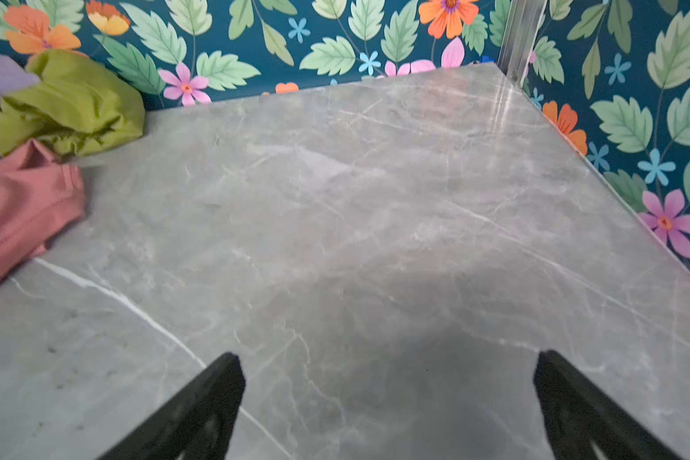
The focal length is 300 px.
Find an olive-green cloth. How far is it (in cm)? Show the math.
Pixel: (80, 111)
Opposite edges: (64, 51), (64, 154)
Span in the image = 154 - 51 = 103 px
Physical span ≈ 10.3 cm
Distance from the camera = focal length * physical span / span in the image = 300 * 10.3 / 103 = 30.0 cm
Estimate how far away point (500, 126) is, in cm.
33.9
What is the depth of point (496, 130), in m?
0.336
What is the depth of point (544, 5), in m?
0.393
